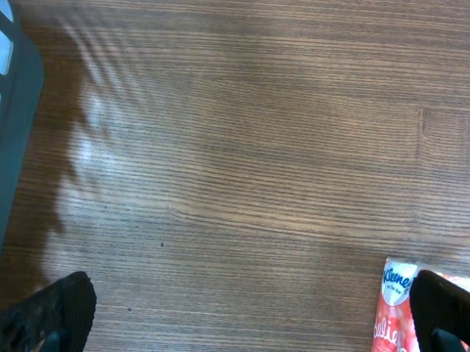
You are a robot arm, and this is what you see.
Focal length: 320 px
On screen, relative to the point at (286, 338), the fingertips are higher.
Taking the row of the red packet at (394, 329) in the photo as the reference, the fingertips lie above it.
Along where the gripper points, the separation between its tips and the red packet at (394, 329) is 49 mm.
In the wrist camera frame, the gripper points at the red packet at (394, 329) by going down.
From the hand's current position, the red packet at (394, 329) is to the right.
